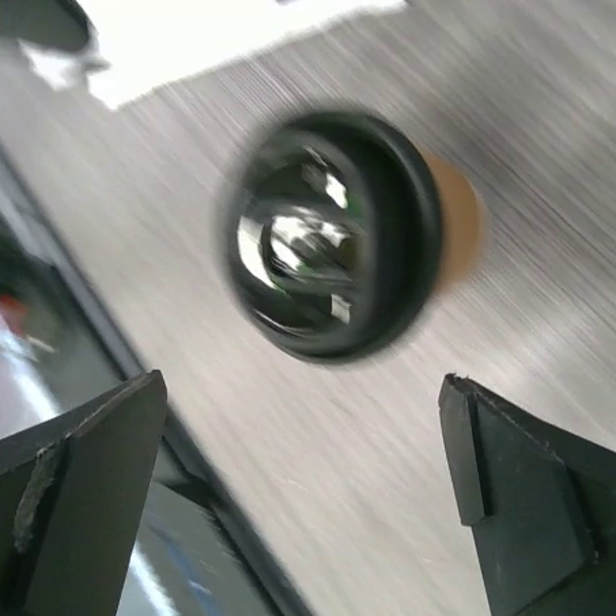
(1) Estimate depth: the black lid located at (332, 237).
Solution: about 16.5 cm
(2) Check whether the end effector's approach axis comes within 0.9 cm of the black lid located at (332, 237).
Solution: no
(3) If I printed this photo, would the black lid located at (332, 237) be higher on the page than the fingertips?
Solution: yes
